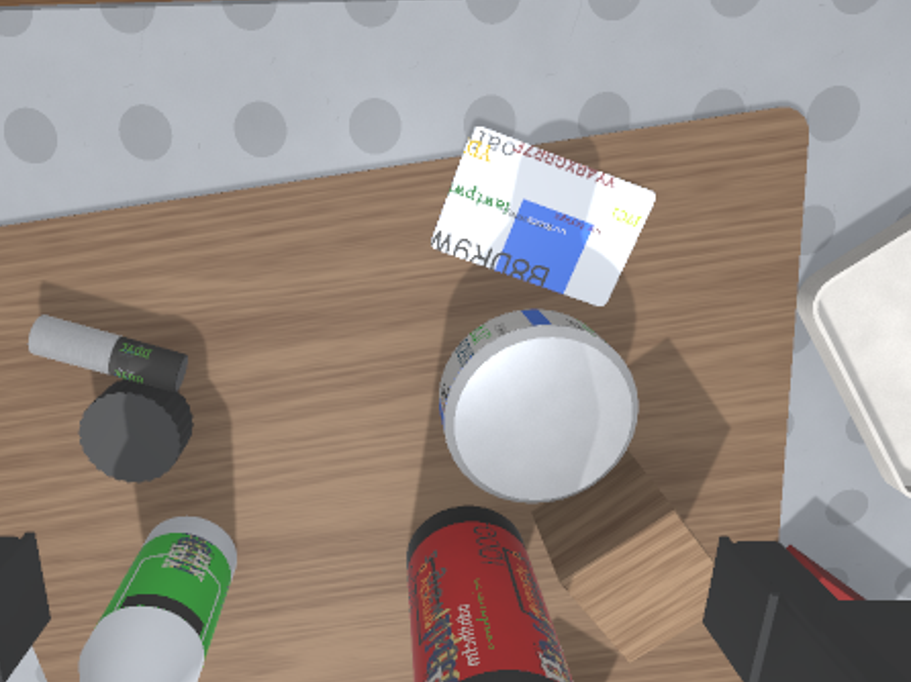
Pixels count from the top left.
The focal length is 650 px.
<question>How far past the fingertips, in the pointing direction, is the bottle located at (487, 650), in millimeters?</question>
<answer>around 106 millimeters</answer>
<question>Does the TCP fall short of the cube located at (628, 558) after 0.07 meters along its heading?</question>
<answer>yes</answer>
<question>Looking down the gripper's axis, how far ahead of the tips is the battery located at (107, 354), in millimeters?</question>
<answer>around 185 millimeters</answer>
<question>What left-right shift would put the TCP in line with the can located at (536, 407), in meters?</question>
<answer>right 0.07 meters</answer>
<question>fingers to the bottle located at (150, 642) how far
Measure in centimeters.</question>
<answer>around 19 centimeters</answer>
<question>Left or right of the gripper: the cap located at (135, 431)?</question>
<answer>left</answer>
